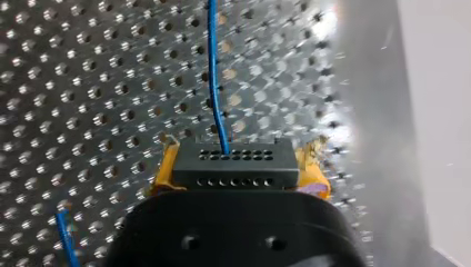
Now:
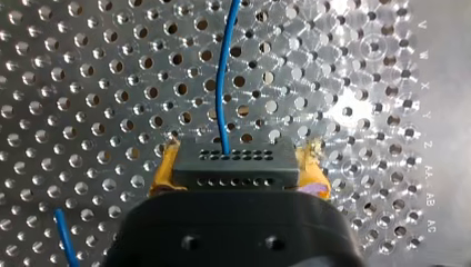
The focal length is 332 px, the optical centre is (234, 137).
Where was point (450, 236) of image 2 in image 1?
out of view
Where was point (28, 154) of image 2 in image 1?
out of view
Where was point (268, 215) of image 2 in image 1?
on the gripper
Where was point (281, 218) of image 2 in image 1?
on the gripper
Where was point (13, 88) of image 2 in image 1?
out of view
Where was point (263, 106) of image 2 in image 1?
hidden
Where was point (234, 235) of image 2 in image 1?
on the gripper
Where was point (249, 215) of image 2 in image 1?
on the gripper
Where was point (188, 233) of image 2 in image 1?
on the gripper
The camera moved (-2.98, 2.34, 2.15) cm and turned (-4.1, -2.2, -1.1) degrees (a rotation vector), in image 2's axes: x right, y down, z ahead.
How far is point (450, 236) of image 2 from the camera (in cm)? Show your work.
Same point in image 1: out of view, so can't triangulate
Depth ≈ 24.3 cm
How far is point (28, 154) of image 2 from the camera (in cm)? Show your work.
Same point in image 1: out of view, so can't triangulate
Depth ≈ 23.9 cm
